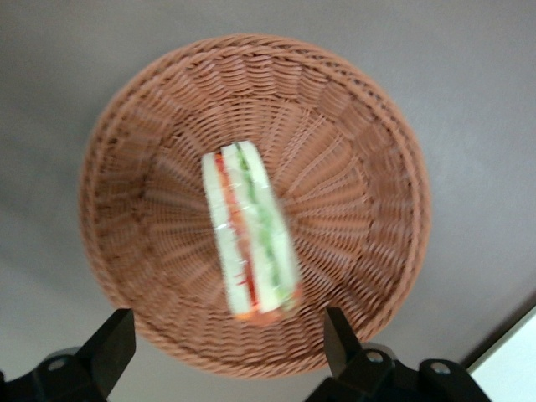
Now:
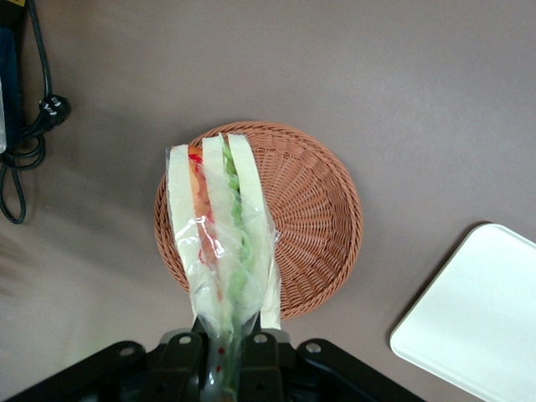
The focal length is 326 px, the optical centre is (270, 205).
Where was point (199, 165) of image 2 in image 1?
moved
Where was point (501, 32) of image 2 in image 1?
out of view
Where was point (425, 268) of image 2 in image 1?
[494, 316]
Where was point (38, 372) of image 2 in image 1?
out of view
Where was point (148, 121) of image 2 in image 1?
[95, 29]
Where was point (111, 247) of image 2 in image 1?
[15, 230]
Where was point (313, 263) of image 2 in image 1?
[330, 291]
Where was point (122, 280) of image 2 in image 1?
[28, 283]
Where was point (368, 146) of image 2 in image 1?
[444, 117]
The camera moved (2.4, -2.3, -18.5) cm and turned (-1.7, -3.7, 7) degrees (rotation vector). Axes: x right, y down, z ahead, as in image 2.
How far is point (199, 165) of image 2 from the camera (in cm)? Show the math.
Same point in image 1: it moved, so can't triangulate
Estimated depth ≈ 17.2 cm
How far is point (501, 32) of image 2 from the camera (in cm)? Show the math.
Same point in image 1: out of view, so can't triangulate
Estimated depth ≈ 41.2 cm
